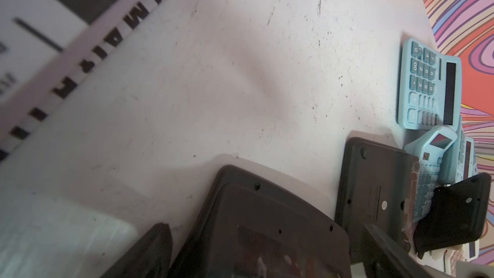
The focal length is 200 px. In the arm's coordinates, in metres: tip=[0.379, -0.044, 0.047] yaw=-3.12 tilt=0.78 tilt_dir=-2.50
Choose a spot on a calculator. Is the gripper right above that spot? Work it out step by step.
Calculator: at (430, 79)
Where the gripper would land: (237, 208)
Offset right in the image ≈ 0.312 m
Offset up in the image ≈ 0.104 m
Image right, in the arm's axes = (cos(yaw), sin(yaw)) = (cos(-3.12), sin(-3.12)) = (-1.000, -0.022)
Image up, in the arm's axes = (-sin(yaw), cos(yaw)) = (0.022, -1.000)
Move = offset right × image right + offset up × image up = 0.312 × (-1.000, -0.022) + 0.104 × (0.022, -1.000) = (-0.310, -0.111) m
New position = tip + move = (0.379, -0.044) + (-0.310, -0.111) = (0.069, -0.155) m
Length of the move = √((-0.310)² + (-0.111)²) = 0.329 m
Lined up (within 0.02 m)? 0.329 ≥ 0.02, so no
